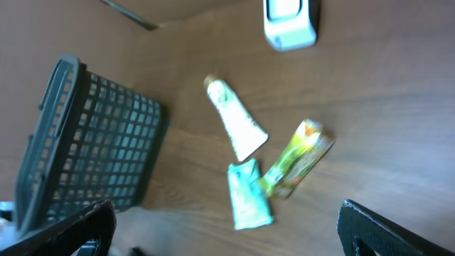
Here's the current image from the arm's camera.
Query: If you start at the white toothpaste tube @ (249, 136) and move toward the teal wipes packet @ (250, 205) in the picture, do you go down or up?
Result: down
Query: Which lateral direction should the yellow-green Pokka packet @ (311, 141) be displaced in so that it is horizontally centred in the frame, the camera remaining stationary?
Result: left
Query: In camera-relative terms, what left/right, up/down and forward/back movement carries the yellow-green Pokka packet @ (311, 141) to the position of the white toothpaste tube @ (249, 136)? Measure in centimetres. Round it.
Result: 8 left, 0 up, 13 forward
